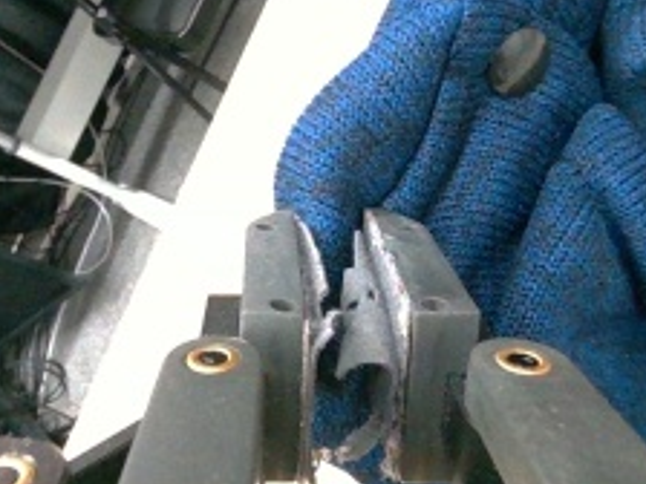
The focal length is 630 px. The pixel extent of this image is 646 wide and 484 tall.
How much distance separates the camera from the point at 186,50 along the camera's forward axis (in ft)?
3.670

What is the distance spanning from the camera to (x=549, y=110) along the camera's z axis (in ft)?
0.337

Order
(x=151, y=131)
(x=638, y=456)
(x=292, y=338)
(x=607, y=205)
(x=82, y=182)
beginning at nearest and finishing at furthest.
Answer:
(x=638, y=456)
(x=292, y=338)
(x=607, y=205)
(x=82, y=182)
(x=151, y=131)

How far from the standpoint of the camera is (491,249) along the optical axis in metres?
0.109

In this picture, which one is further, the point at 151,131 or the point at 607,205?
the point at 151,131

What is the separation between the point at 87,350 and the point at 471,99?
6.057 feet

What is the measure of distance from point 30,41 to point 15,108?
0.211 m

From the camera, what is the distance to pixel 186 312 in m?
0.409

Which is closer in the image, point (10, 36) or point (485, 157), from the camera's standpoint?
point (485, 157)

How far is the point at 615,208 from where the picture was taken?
99 millimetres

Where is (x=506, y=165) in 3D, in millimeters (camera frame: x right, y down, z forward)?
(30, -13, 105)

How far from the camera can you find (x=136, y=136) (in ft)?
6.624

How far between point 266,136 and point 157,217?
1.412m

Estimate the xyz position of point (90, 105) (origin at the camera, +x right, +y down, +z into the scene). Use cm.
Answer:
(-65.9, -38.8, 172.6)

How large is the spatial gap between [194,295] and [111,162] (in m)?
1.800

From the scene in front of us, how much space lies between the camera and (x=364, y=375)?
92mm

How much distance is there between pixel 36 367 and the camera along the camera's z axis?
193.3 centimetres

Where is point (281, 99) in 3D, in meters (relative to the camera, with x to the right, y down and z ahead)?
(-0.029, -0.097, 0.423)

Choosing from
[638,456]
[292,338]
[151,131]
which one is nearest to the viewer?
[638,456]

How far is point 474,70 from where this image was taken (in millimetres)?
102

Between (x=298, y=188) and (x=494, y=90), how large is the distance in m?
0.036

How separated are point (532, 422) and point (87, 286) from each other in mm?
1986

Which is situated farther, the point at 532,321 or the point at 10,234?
the point at 10,234
